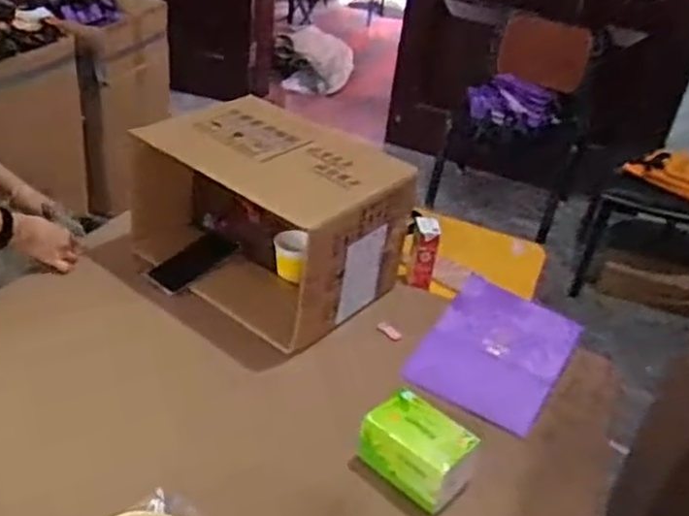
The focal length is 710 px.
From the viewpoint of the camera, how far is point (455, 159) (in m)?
2.40

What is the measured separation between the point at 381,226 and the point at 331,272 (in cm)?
11.8

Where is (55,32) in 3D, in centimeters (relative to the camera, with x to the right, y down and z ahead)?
(-72.7, -56.8, 178.9)

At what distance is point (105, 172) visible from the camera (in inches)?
87.51

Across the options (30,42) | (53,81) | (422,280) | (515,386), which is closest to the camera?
(515,386)

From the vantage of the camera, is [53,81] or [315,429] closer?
[315,429]

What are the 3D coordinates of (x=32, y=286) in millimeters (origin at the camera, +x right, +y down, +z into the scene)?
(-450, 41, 1023)

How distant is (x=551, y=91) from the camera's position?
2.04m

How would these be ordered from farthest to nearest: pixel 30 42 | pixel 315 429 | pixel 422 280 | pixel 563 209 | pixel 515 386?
1. pixel 563 209
2. pixel 30 42
3. pixel 422 280
4. pixel 515 386
5. pixel 315 429

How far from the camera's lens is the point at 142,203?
4.018ft

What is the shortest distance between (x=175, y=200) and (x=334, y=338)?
1.277ft

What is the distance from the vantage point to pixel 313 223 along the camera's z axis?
938mm

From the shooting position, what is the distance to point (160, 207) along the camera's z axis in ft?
4.04

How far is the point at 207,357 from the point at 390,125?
6.201 ft

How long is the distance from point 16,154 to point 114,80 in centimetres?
35.8

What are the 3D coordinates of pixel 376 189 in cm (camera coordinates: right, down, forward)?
(4.6, -9.9, 103.3)

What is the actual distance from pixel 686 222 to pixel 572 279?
1.122 feet

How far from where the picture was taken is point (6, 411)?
993mm

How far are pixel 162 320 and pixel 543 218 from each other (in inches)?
62.92

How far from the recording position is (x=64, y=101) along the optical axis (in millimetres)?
2002

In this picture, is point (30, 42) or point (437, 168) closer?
point (30, 42)

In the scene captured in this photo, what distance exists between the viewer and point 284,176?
40.33 inches

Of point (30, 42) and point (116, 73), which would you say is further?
point (116, 73)
